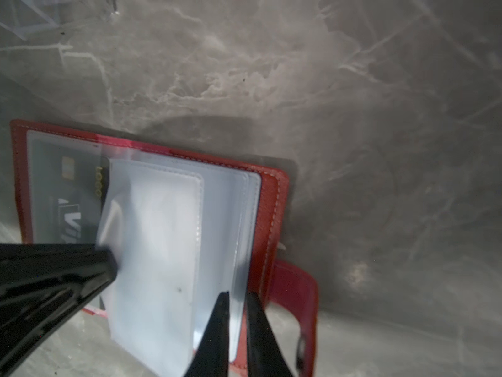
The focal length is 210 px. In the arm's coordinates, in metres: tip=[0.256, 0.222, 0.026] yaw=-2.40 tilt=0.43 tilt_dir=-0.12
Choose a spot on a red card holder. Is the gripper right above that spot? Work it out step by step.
Red card holder: pixel (281, 284)
Spot straight below the gripper: (241, 282)
Offset right in the image ≈ 0.020 m
Offset up in the image ≈ 0.005 m
Image right, in the arm's axes = (cos(yaw), sin(yaw)) = (cos(-2.40), sin(-2.40)) = (-0.737, -0.675)
Image up, in the arm's axes = (-sin(yaw), cos(yaw)) = (0.675, -0.737)
Move = offset right × image right + offset up × image up = 0.020 × (-0.737, -0.675) + 0.005 × (0.675, -0.737) = (-0.011, -0.017) m
Goal = tip + move = (0.256, 0.222) + (-0.011, -0.017) = (0.245, 0.205) m
Distance to move = √((-0.011)² + (-0.017)²) = 0.02025 m
Lined up (within 0.02 m)? 0.02025 ≥ 0.02, so no
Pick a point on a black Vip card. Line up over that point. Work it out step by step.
Black Vip card: pixel (68, 172)
Spot straight below the gripper: (241, 282)
Offset right in the image ≈ -0.101 m
Offset up in the image ≈ 0.052 m
Image right, in the arm's axes = (cos(yaw), sin(yaw)) = (cos(-2.40), sin(-2.40)) = (-0.737, -0.675)
Image up, in the arm's axes = (-sin(yaw), cos(yaw)) = (0.675, -0.737)
Move = offset right × image right + offset up × image up = -0.101 × (-0.737, -0.675) + 0.052 × (0.675, -0.737) = (0.110, 0.030) m
Goal = tip + move = (0.256, 0.222) + (0.110, 0.030) = (0.366, 0.252) m
Distance to move = √(0.110² + 0.030²) = 0.114 m
Lined up before the move (within 0.02 m)? 0.114 ≥ 0.02, so no
